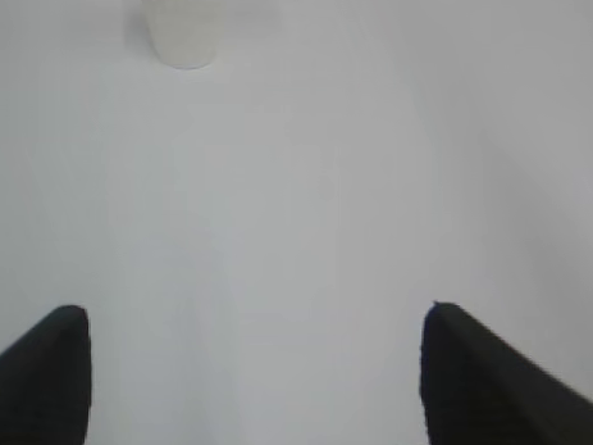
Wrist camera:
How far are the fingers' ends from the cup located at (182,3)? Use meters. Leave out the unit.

0.391

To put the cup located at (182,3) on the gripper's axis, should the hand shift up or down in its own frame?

up

